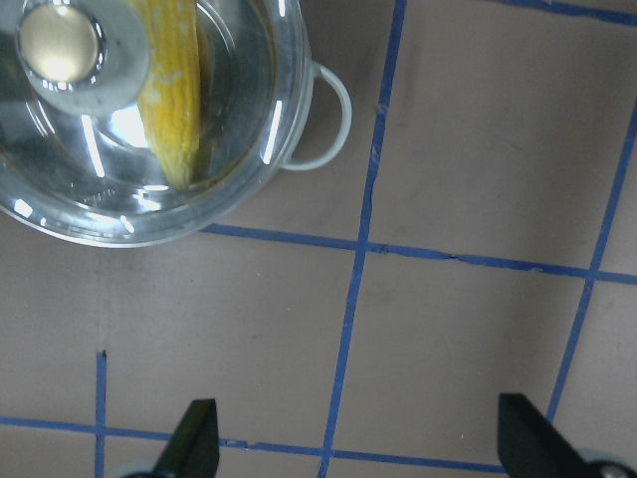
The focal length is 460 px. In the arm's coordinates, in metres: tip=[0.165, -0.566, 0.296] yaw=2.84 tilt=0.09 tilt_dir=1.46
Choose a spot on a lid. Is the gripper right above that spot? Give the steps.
Lid: at (149, 112)
Where the gripper would land: (328, 243)
Error right in the picture ≈ -0.129 m
Error up in the picture ≈ 0.119 m
Picture right, in the arm's axes = (cos(yaw), sin(yaw)) = (cos(2.84), sin(2.84)) = (-0.955, 0.297)
Picture up, in the arm's axes = (-sin(yaw), cos(yaw)) = (-0.297, -0.955)
Move = error right * picture right + error up * picture up = -0.129 * (-0.955, 0.297) + 0.119 * (-0.297, -0.955) = (0.088, -0.152) m
Target = tip + move = (0.165, -0.566) + (0.088, -0.152) = (0.253, -0.718) m
Length of the move = sqrt(0.088^2 + (-0.152)^2) = 0.176 m
Lined up (within 0.02 m)? 0.176 >= 0.02, so no
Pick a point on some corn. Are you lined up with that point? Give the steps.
Corn: at (171, 92)
Where the gripper would land: (328, 243)
Error right in the picture ≈ -0.111 m
Error up in the picture ≈ 0.132 m
Picture right, in the arm's axes = (cos(yaw), sin(yaw)) = (cos(2.84), sin(2.84)) = (-0.955, 0.297)
Picture up, in the arm's axes = (-sin(yaw), cos(yaw)) = (-0.297, -0.955)
Move = error right * picture right + error up * picture up = -0.111 * (-0.955, 0.297) + 0.132 * (-0.297, -0.955) = (0.067, -0.159) m
Target = tip + move = (0.165, -0.566) + (0.067, -0.159) = (0.232, -0.725) m
Length of the move = sqrt(0.067^2 + (-0.159)^2) = 0.173 m
Lined up (within 0.02 m)? 0.173 >= 0.02, so no
